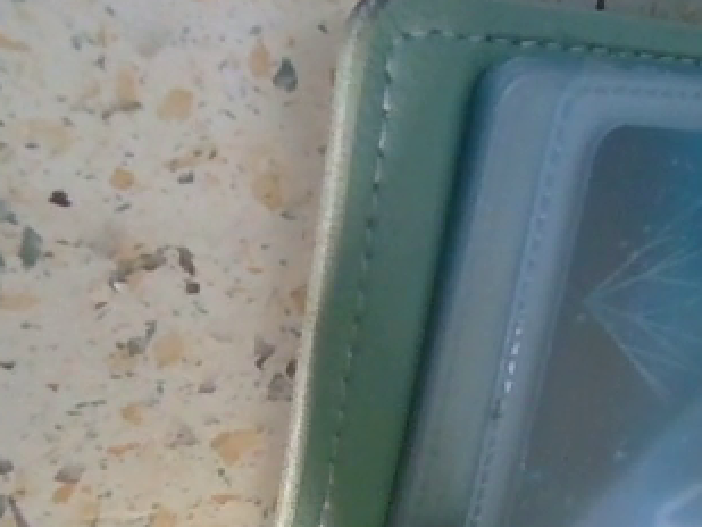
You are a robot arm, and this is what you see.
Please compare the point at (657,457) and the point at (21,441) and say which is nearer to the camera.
the point at (21,441)
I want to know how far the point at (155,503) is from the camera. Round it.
about 8 cm
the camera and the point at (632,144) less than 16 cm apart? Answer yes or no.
yes
